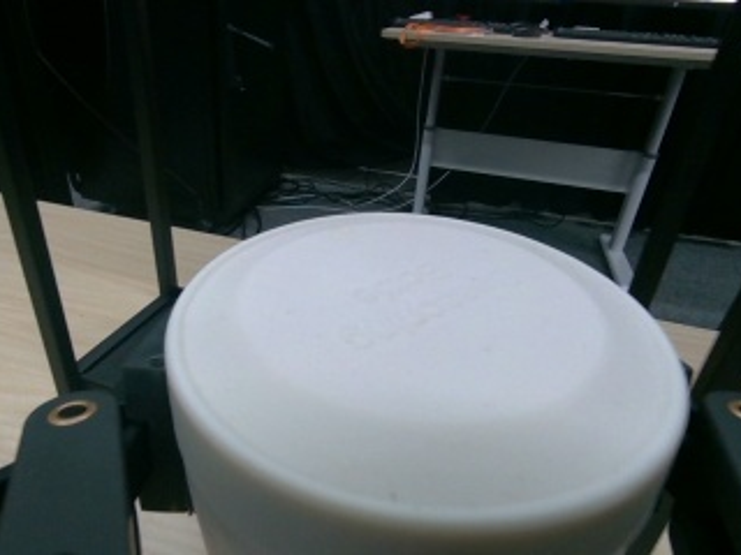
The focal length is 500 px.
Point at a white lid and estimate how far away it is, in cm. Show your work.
Position in the image: (424, 371)
Opposite edges: (168, 353), (684, 384)
Span in pixels = sqrt((684 - 168)^2 + (384 - 353)^2) = 517 px
True span ≈ 7.1 cm
Distance from the camera = focal length * true span / span in pixels = 500 * 7.1 / 517 = 6.9 cm
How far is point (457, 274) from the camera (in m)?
0.088
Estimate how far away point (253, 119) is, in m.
1.842
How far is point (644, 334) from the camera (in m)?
0.076
